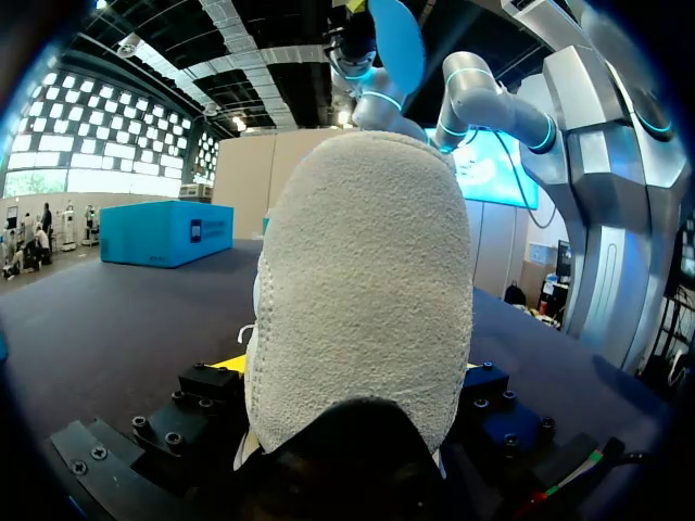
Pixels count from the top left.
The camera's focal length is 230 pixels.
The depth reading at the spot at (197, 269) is 0.4 m.
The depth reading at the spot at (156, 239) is 0.4 m.
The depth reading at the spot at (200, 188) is 3.5 m.
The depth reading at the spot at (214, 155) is 5.9 m.
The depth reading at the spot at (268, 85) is 4.1 m.
